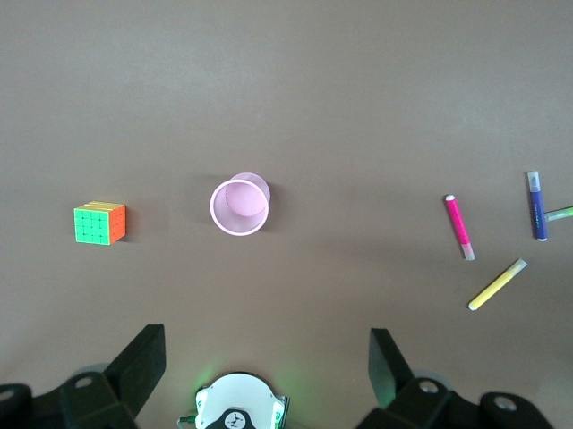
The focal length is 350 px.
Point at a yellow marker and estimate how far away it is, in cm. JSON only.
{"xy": [510, 273], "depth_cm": 64.6}
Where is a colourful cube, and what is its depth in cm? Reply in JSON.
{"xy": [98, 221], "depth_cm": 59.1}
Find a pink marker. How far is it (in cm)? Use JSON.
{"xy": [450, 200], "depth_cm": 61.2}
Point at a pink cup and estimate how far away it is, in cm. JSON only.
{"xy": [239, 200], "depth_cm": 62.3}
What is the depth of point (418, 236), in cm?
64.2
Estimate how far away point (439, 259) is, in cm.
65.2
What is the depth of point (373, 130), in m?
0.595
